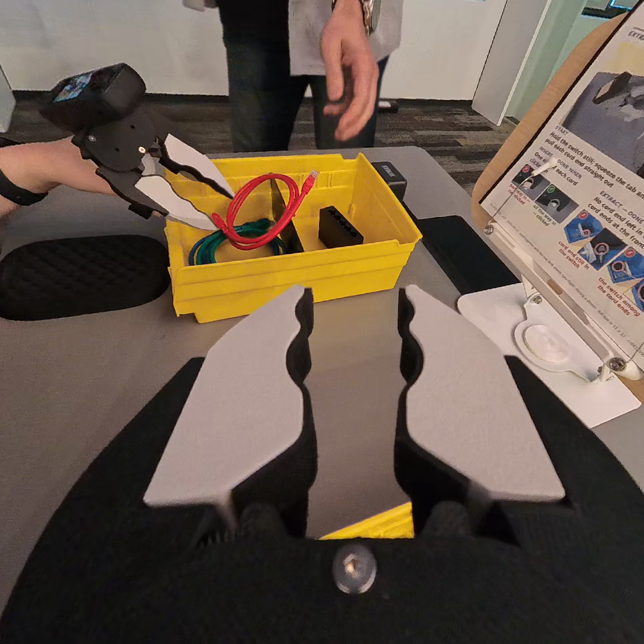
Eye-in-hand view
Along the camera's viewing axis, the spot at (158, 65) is 2.42 m out.
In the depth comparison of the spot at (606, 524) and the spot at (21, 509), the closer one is the spot at (606, 524).
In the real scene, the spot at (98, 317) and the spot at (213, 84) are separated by 2.70 m, point to point.
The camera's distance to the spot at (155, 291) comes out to 0.48 m.
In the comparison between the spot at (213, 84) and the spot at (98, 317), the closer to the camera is the spot at (98, 317).
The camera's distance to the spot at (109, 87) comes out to 0.31 m.
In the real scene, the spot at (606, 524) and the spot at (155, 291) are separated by 0.50 m, point to point.
